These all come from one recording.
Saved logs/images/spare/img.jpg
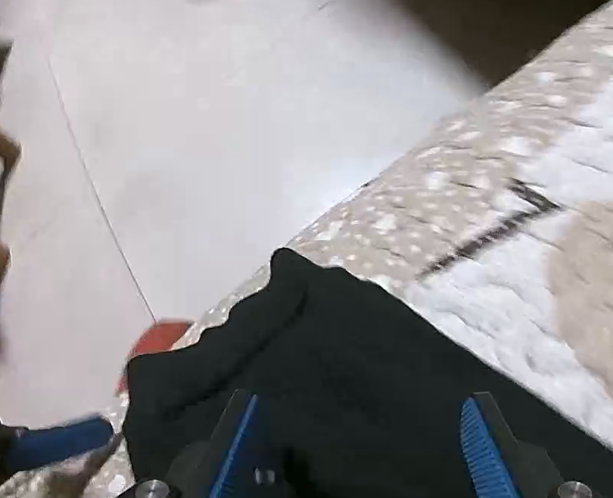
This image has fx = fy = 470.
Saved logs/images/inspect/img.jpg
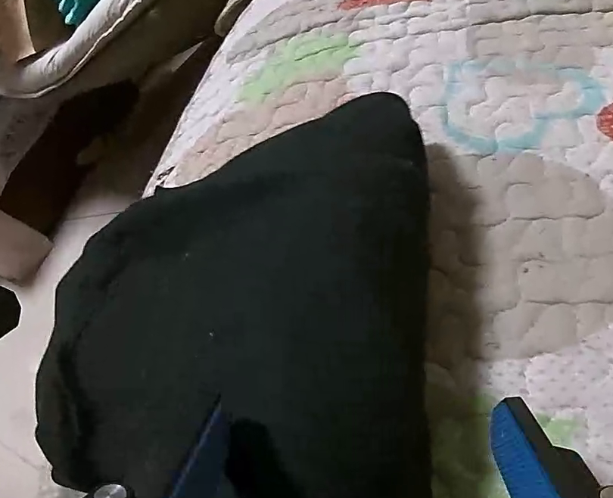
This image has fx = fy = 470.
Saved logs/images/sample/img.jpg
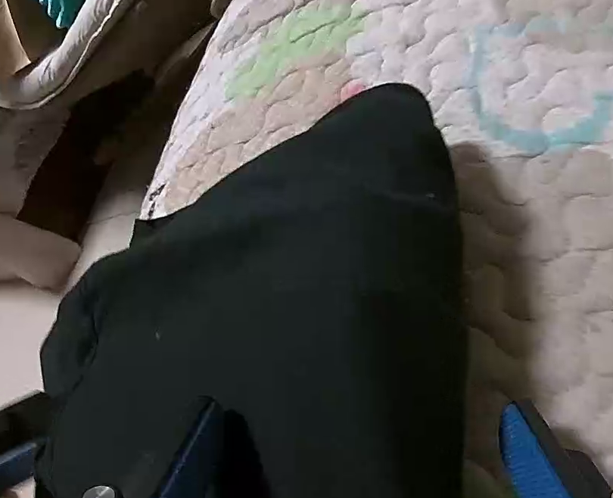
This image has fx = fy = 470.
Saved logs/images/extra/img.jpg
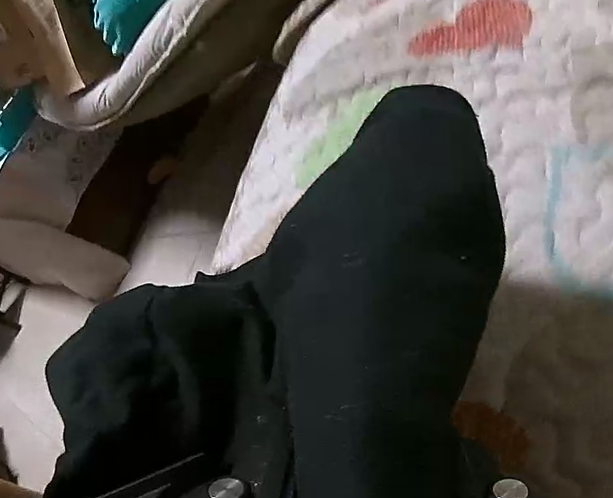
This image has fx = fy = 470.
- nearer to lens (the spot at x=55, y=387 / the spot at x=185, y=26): The spot at x=55, y=387
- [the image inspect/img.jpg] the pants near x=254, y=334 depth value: 5.7in
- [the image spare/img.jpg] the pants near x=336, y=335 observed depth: 6.3in
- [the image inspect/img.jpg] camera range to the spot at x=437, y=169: 9.1in
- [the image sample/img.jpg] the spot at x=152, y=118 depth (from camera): 48.8in
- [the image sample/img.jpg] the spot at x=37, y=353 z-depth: 40.5in
